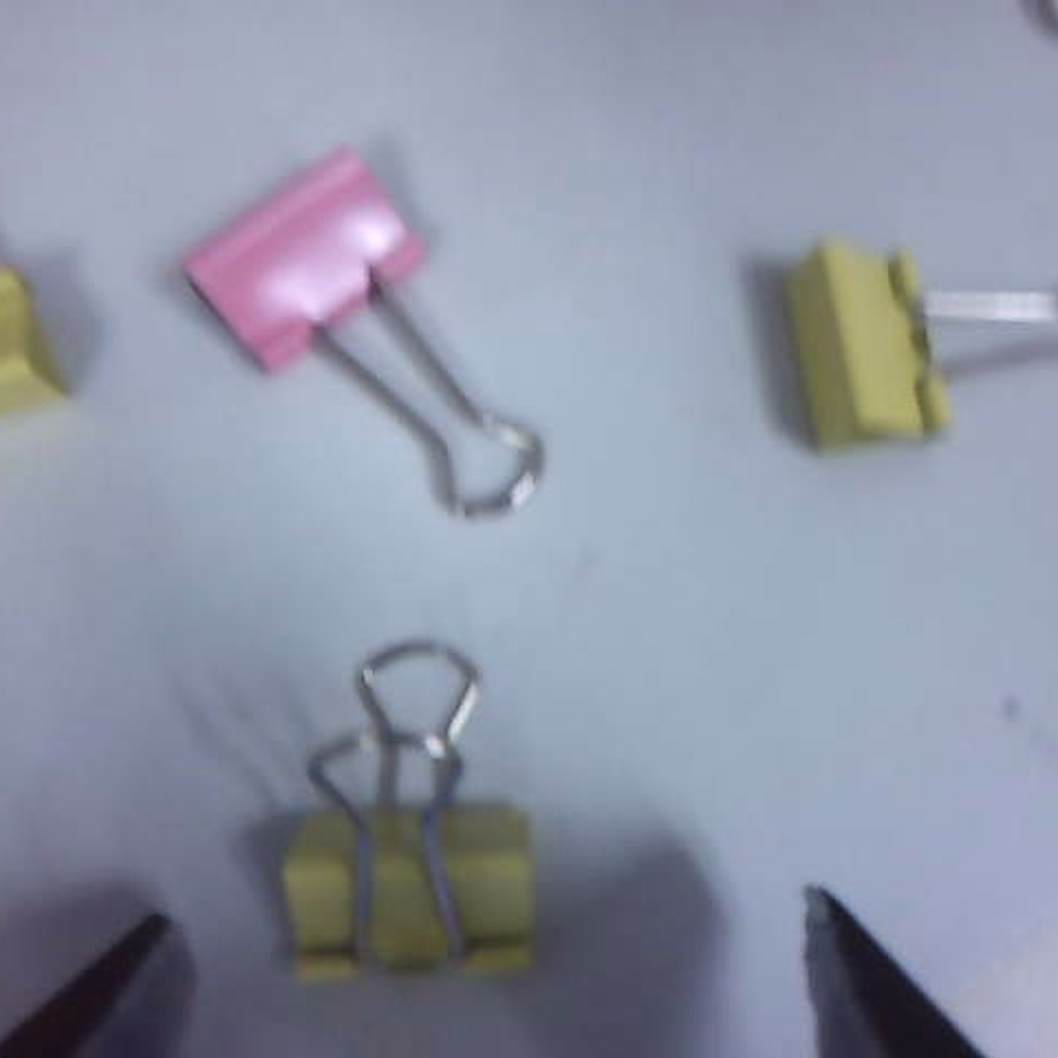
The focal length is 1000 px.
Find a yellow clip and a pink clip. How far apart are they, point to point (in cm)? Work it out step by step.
Yellow clip: pixel (871, 384), depth ≈ 12.1 cm
Pink clip: pixel (285, 274), depth ≈ 11.8 cm
Difference across the image ≈ 7.1 cm
Depth difference = 12.1 - 11.8 = 0.3 cm
Total distance = √(difference across the image² + depth difference²) = √(7.1² + 0.3²) = 7.1 cm
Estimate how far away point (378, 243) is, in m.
0.12
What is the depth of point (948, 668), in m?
0.12
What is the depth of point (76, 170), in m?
0.12
